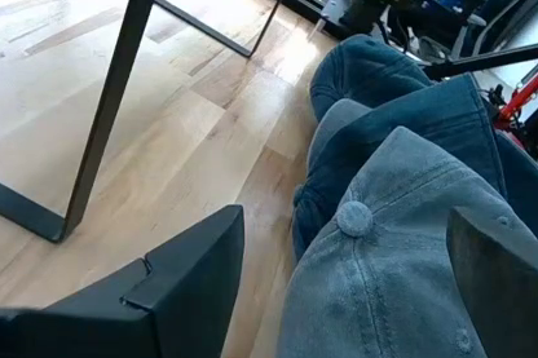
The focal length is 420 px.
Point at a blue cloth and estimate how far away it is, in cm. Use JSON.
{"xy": [366, 75], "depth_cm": 42.6}
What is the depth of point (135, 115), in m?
0.291
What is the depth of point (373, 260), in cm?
16.2
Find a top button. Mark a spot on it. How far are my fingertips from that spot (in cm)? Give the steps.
Where the fingertips would meet: pixel (346, 231), depth ≈ 11.0 cm
Top button: pixel (355, 220), depth ≈ 17.3 cm
Forward = object depth − fingertip depth = 17.3 − 11.0 = 6.3 cm
Right of the fingertips ≈ 0.9 cm
Down from the fingertips ≈ 0.6 cm
Straight-line distance = √(forward² + right² + down²) = √(6.3² + 0.9² + 0.6²) = 6.4 cm
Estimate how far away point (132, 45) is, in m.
0.159
